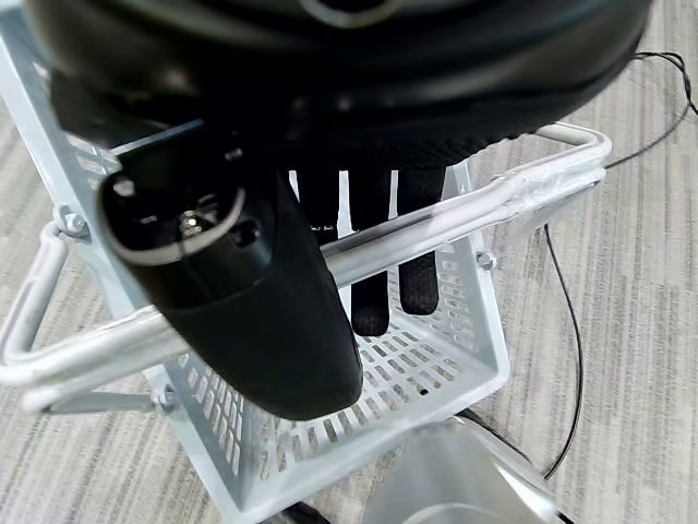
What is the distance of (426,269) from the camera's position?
0.124 metres

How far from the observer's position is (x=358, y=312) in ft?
0.409

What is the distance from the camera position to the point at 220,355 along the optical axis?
2.80 inches

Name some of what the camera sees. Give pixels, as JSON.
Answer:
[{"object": "handle bar", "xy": [458, 213]}]

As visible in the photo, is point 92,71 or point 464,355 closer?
point 92,71

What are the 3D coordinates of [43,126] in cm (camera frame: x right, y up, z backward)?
(-17.9, 8.7, -19.2)

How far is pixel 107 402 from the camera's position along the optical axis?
0.169 meters

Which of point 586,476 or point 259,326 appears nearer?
point 259,326

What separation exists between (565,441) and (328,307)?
72.4 centimetres

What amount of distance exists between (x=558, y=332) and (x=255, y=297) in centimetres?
75.1

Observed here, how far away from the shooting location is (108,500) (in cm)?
58.0

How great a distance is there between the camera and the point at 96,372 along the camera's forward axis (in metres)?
0.115

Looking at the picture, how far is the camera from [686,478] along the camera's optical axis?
1.911ft

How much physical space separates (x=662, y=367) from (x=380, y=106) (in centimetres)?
87.5

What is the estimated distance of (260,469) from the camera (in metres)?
0.260

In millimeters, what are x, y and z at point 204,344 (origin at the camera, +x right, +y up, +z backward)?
(-30, -15, -68)

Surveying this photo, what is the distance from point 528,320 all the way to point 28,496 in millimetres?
1001

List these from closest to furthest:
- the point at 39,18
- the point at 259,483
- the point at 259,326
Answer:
the point at 39,18, the point at 259,326, the point at 259,483
